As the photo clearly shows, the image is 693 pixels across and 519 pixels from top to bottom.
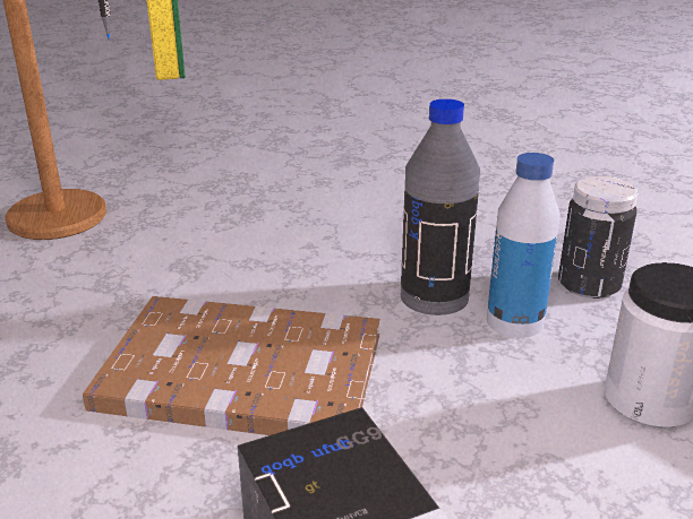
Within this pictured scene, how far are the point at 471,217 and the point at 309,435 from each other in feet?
0.973

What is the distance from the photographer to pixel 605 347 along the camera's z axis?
73.3cm

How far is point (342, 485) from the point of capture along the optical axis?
48.9 cm

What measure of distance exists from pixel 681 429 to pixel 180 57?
0.561 m

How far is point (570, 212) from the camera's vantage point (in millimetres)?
783

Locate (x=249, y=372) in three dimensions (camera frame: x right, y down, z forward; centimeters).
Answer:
(-8.1, 9.5, 66.8)

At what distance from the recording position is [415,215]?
0.737m

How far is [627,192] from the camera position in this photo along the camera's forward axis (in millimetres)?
762

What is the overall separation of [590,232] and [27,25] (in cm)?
61.8

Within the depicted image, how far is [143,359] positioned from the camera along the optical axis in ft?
2.243

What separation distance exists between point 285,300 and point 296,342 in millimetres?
100

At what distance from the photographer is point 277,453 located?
0.512m

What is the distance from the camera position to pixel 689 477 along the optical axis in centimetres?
59.4

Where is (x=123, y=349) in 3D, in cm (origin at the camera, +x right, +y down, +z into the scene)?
(-19.6, 8.0, 69.5)

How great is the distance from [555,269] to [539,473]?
306mm

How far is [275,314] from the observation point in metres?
0.744

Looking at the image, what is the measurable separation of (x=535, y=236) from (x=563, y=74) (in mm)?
853

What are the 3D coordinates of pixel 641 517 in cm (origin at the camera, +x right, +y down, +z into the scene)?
(20.1, 17.7, 56.0)
